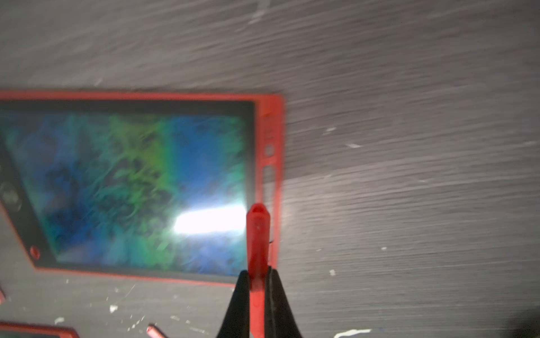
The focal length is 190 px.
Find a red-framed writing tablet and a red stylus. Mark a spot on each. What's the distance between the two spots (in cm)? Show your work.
Red-framed writing tablet: pixel (131, 188), depth ≈ 13.9 cm
Red stylus: pixel (256, 234), depth ≈ 8.0 cm
Offset in the image plane ≈ 9.5 cm
Depth offset = 13.9 - 8.0 = 5.9 cm
Distance = sqrt(offset in the image plane^2 + depth offset^2) = sqrt(9.5^2 + 5.9^2) = 11.2 cm
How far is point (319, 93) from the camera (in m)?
0.109
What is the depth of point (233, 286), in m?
0.162
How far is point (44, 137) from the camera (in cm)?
13.1
